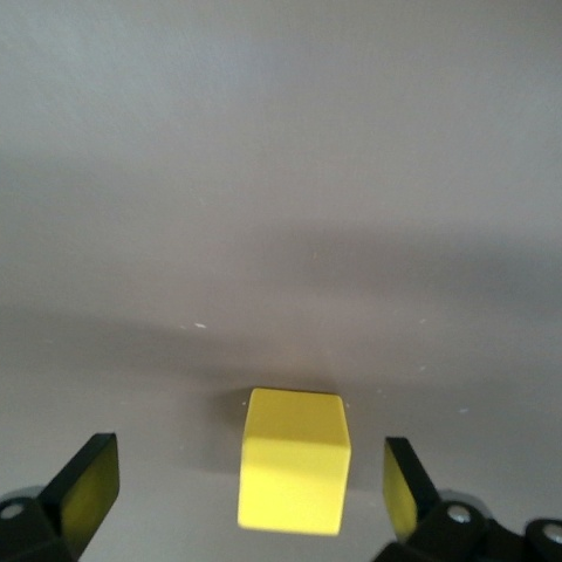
the yellow block at 295,459 grasp width: 48 millimetres
the yellow block at 295,459 camera depth: 202 millimetres
